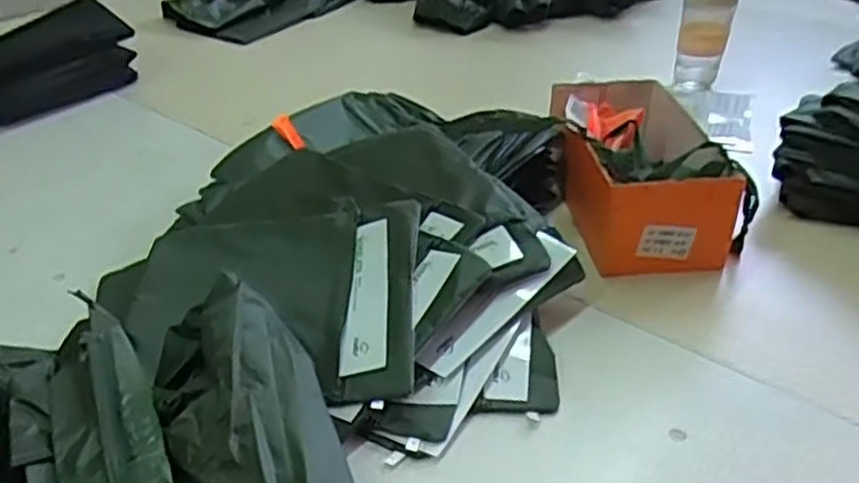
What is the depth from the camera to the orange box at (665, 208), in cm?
95.3
